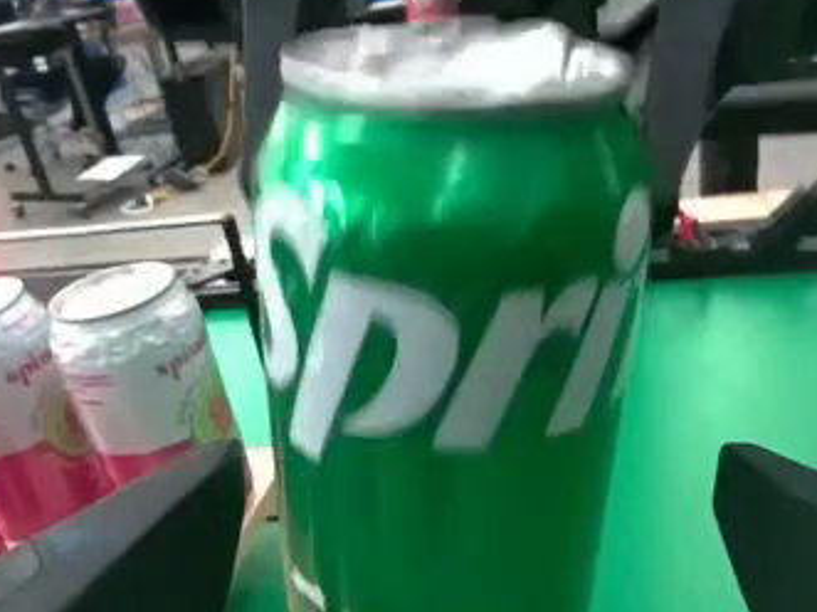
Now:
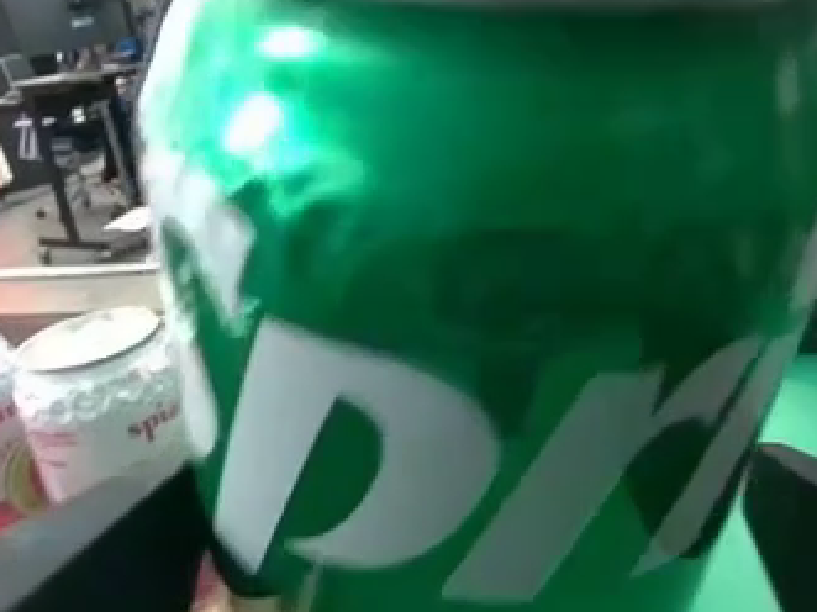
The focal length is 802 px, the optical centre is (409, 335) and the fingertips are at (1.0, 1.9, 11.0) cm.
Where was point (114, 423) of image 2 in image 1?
[144, 364]
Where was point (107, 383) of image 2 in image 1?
[134, 329]
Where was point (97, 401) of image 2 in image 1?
[128, 345]
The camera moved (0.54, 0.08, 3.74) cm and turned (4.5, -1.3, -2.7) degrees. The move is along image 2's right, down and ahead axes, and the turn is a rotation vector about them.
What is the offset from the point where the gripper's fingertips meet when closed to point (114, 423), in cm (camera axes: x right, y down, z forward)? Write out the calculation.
Same point in image 1: (144, 364)
Lens distortion: small
Corrected for the turn = (144, 364) rotated by (-4.5, 1.3, 2.7) degrees = (160, 415)
Disparity in x = 160 - 114 = 46 px
Pixels from centre = 160 - 409 = -249 px
Depth = (focal length × move right - pixels from centre × move ahead) / disparity = (802 × 0.54 - (-249) × 3.74) / 46 = (433.08 - (-931.26)) / 46 = 1364.34 / 46 = 29.7 cm
Right of the camera = (x - centre x) × depth / focal length = (114 - 409) × 29.7 / 802 = -10.9 cm
Down from the camera = (y - centre y) × depth / focal length = (423 - 335) × 29.7 / 802 = 3.3 cm
From the fingertips = (right, down, depth) - fingertips = (-10.9, 3.3, 29.7) - (1.0, 1.9, 11.0) = (-11.9, 1.4, 18.7) cm
Between the fingers? no
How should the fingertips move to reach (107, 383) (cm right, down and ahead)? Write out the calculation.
Same point in image 1: (134, 329)
Lens distortion: small
Corrected for the turn = (134, 329) rotated by (-4.5, 1.3, 2.7) degrees = (153, 379)
Disparity in x = 153 - 107 = 46 px
Pixels from centre = 153 - 409 = -256 px
Depth = (focal length × move right - pixels from centre × move ahead) / disparity = (802 × 0.54 - (-256) × 3.74) / 46 = (433.08 - (-957.44)) / 46 = 1390.52 / 46 = 30.2 cm
Right of the camera = (x - centre x) × depth / focal length = (107 - 409) × 30.2 / 802 = -11.4 cm
Down from the camera = (y - centre y) × depth / focal length = (383 - 335) × 30.2 / 802 = 1.8 cm
From the fingertips = (right, down, depth) - fingertips = (-11.4, 1.8, 30.2) - (1.0, 1.9, 11.0) = (-12.4, -0.1, 19.2) cm
Between the fingers? no
